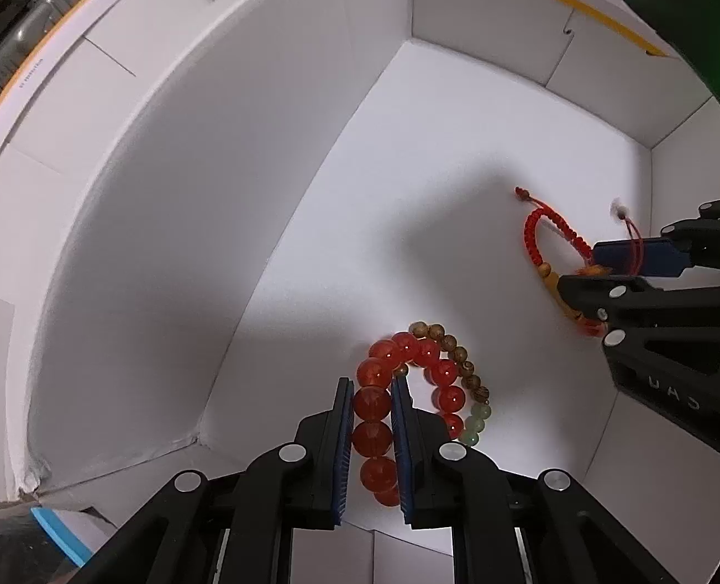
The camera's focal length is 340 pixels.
Tell me if the spot at pixel (321, 448) is nearer to the camera than 5.8 centimetres.
nope
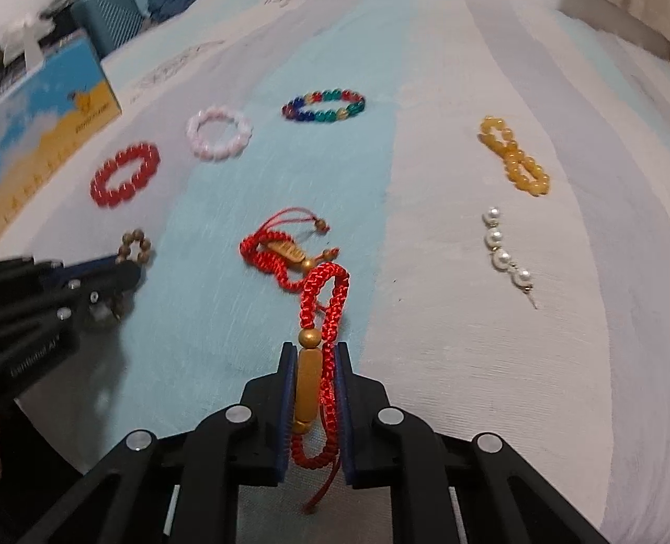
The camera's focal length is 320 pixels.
Tell me if the spot at pixel (486, 180) is nearer to the camera than 50 centimetres.
yep
